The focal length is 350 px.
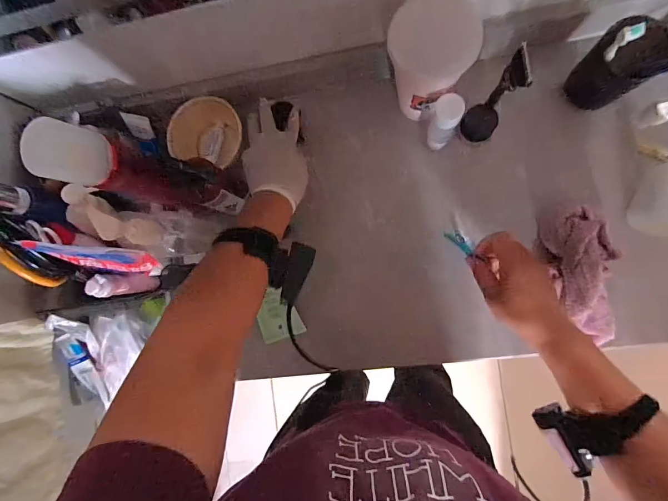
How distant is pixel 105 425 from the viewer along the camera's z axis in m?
0.237

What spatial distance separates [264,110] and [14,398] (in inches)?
18.40

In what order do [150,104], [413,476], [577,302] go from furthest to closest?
[150,104], [577,302], [413,476]

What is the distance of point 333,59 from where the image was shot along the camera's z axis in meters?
0.505

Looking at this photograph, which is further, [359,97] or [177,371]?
[359,97]

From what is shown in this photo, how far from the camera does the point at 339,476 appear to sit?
0.266 m

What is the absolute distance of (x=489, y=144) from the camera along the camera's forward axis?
19.63 inches

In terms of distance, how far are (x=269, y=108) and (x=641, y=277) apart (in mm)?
939

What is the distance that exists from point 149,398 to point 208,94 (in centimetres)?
43.1

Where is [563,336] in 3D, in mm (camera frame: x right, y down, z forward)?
(241, 91, 368)

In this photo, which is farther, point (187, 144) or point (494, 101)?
point (187, 144)

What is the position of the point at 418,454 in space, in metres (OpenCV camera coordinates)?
(0.068, 0.163, 0.281)

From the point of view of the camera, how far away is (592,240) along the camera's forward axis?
424mm

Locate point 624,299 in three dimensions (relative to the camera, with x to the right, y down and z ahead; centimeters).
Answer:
(74.7, 12.5, 90.1)

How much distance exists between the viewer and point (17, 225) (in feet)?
1.392

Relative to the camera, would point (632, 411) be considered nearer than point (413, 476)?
No

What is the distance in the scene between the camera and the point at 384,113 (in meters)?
0.511

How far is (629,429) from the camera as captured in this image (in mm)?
329

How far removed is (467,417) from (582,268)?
347 millimetres

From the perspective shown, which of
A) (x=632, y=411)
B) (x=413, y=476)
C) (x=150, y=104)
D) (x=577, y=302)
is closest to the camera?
(x=413, y=476)

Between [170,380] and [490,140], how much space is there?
488mm

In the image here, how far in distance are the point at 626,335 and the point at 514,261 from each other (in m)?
0.804

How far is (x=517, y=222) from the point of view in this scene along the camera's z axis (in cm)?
49.2
